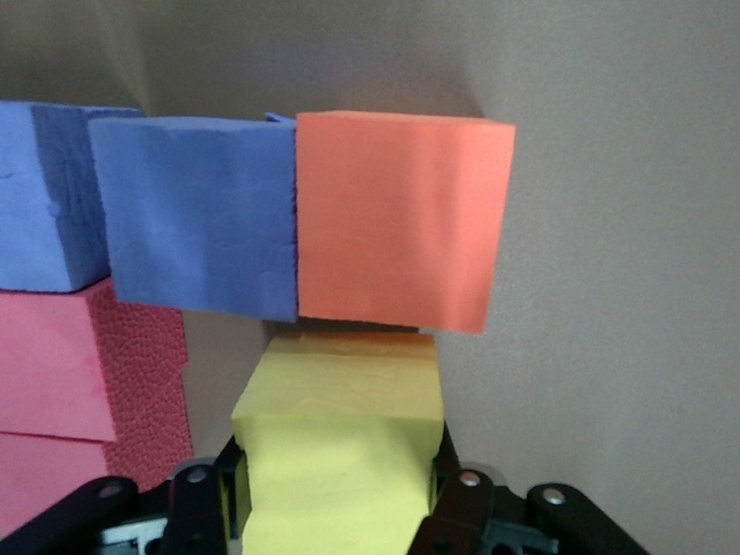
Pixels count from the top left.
In this picture, how far from the camera is the spot at pixel <341, 156>, in cm? No need to be exact.
=> 12
What is the depth value of the spot at pixel <31, 42>, in cm? No need to be exact.
=> 18
Depth to the yellow block @ <340, 444>, please. Answer in cm. No need to be exact.
=> 13
Find the distance between the yellow block @ <340, 444> and the spot at pixel <36, 211>. Answer in cm. No need to be exact.
=> 12
I'm wondering how far the spot at pixel <504, 279> is from the spot at pixel <339, 305>. Answer in cm. No need to be exact.
=> 9
